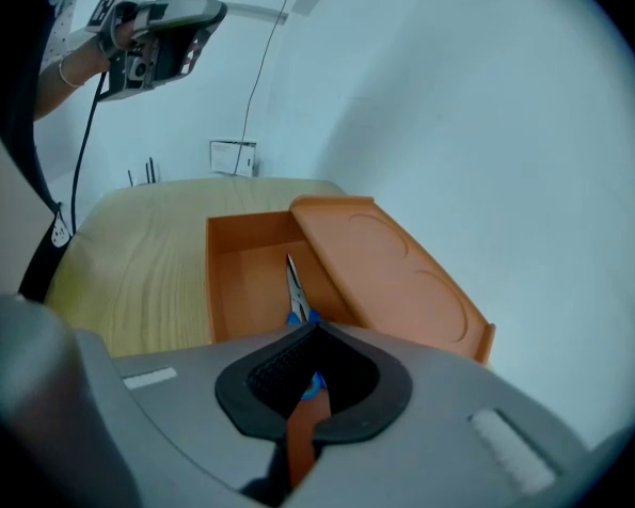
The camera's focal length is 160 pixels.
**Question:** What margin of depth does pixel (287, 102) have over pixel (374, 130) in inches?
**Answer:** Approximately 11.5 inches

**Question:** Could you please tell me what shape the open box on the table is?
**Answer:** The open box is rectangular.

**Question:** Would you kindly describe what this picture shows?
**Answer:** A gripper reaches towards blue-handled pliers in an open orange box with its lid leaning on it, on a pale wooden table, while a person's hand holds another device in the background.

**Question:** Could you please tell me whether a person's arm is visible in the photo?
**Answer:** Yes, at the upper left.

**Question:** Which is closer: the spot at (291, 284), the orange container at (227, 296)?
**Answer:** The orange container

**Question:** Tell me the distance from the camera to pixel (211, 289). I need it in inches.
**Answer:** Approximately 4.2 inches

